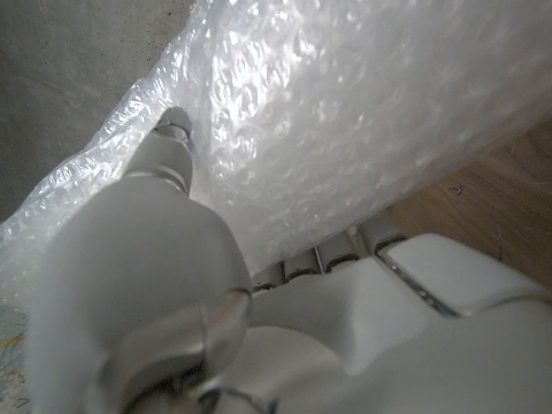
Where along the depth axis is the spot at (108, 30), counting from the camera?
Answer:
867 mm
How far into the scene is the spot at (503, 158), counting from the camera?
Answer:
287 mm
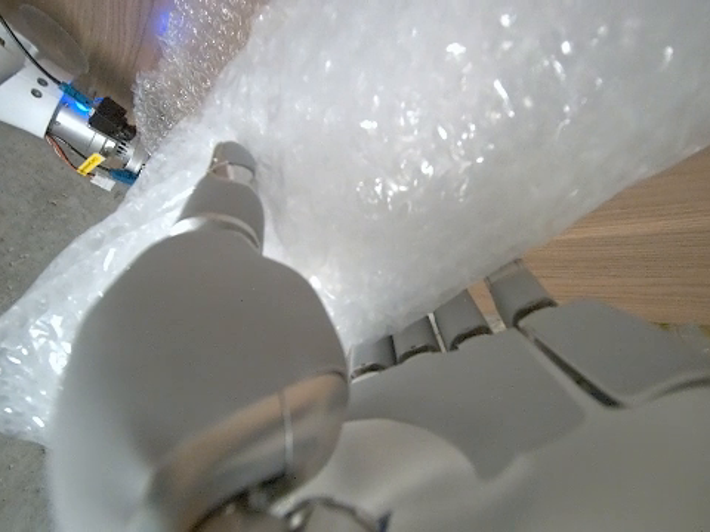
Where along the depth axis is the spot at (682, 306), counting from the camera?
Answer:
343 mm
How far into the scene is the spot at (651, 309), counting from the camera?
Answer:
367 mm
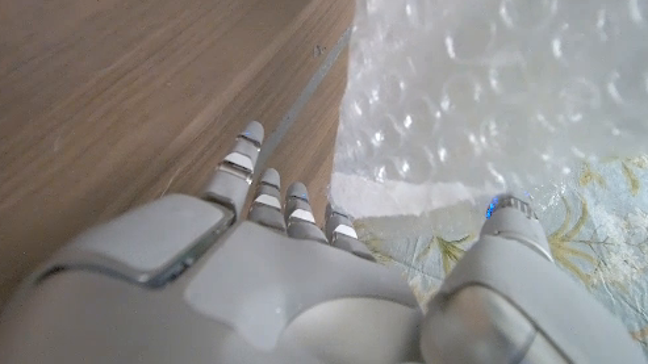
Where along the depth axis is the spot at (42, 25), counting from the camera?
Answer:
137 mm
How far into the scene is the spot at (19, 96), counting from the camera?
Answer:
138 mm
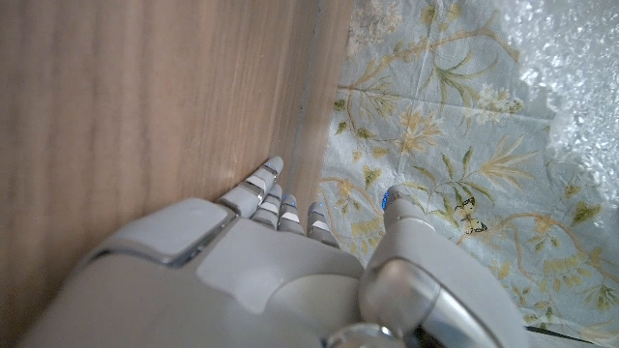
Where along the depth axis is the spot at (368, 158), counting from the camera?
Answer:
519 mm
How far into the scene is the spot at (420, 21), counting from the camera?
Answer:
445 mm
